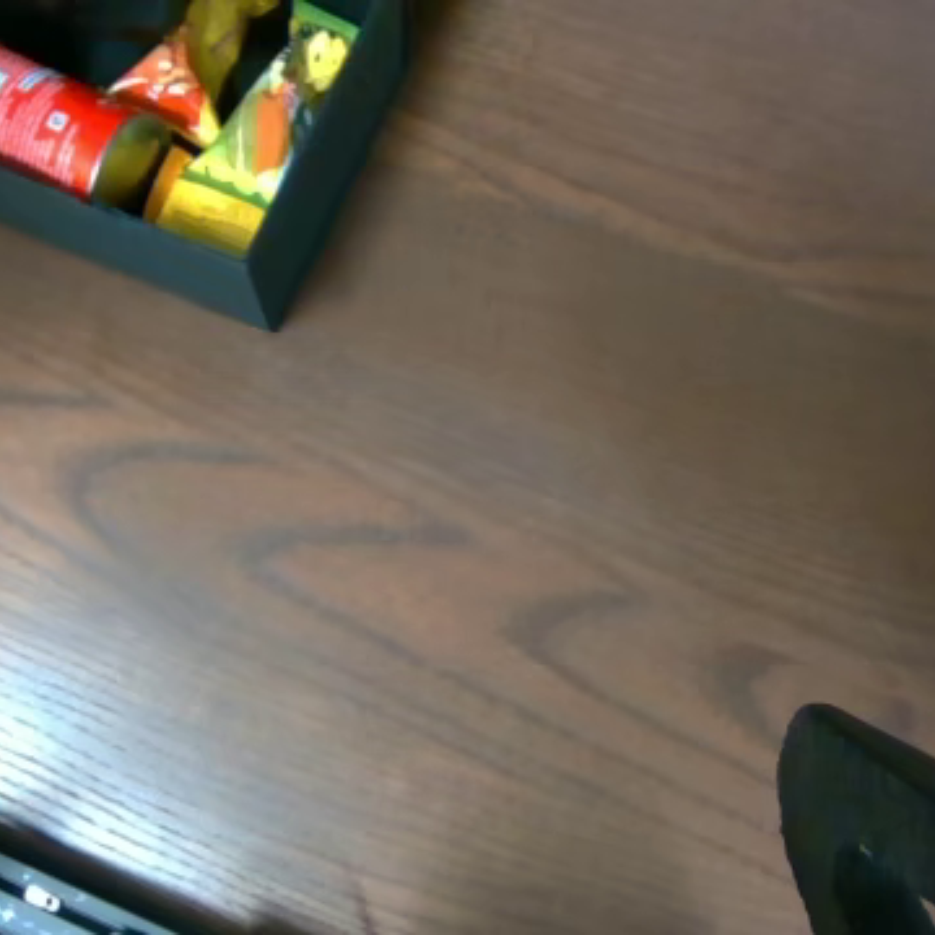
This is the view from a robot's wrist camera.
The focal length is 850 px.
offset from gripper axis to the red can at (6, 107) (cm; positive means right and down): [-16.9, -6.0]
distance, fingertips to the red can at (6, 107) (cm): 39.9
